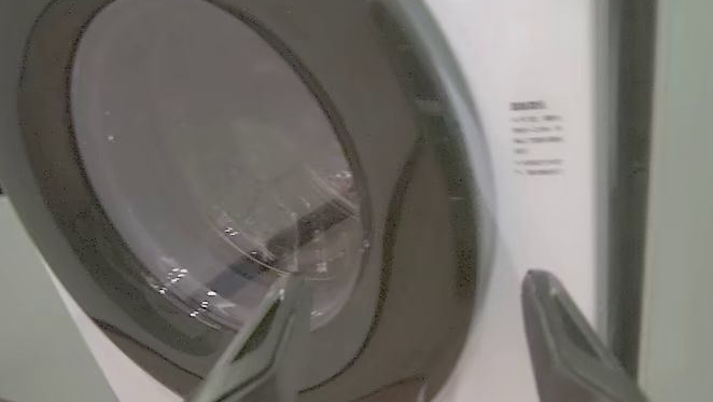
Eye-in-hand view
Please compute the straight-line distance between the spot at pixel (313,43) and the spot at pixel (406,78).
A) 2.7 inches B) 11.2 inches C) 22.8 inches D) 5.5 inches
A
If I'm looking through this camera, how far away is the spot at pixel (481,340)?
A) 15.8 inches B) 24.7 inches
A
How far back from the lens is the spot at pixel (569,263)?
A) 49.2 inches B) 13.4 inches C) 25.7 inches
B
